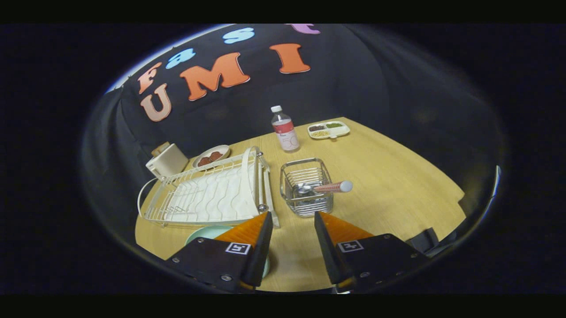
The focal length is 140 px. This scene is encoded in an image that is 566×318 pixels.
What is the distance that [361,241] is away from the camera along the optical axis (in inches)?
2.63

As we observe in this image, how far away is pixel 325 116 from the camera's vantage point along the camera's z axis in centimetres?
64.3

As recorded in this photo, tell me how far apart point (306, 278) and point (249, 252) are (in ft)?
0.507

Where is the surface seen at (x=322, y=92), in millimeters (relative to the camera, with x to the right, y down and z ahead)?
(190, -357, 567)

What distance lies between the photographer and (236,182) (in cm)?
36.5

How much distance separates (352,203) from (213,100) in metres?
0.677

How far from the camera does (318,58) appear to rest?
0.468 m

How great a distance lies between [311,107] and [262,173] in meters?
0.437

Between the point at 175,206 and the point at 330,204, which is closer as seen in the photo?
the point at 330,204

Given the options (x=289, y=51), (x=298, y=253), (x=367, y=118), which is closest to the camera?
(x=298, y=253)

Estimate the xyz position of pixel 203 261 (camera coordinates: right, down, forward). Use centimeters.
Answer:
(-4.6, 5.6, 5.1)

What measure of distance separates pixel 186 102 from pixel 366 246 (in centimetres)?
79.8

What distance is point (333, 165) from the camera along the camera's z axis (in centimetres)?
32.3

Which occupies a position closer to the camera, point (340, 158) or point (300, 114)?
point (340, 158)

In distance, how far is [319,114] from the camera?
63.1 cm

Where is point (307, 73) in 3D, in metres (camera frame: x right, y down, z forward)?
(0.111, -0.428, 0.512)

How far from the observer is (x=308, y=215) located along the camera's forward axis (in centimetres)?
23.2

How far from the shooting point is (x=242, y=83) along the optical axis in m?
0.508

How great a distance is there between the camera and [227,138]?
0.640 m

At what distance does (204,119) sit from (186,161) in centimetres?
24.5

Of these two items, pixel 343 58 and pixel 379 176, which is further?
pixel 343 58

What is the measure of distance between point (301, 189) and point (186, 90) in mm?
703

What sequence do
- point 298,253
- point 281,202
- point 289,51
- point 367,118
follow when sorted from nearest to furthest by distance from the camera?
point 298,253 → point 281,202 → point 289,51 → point 367,118
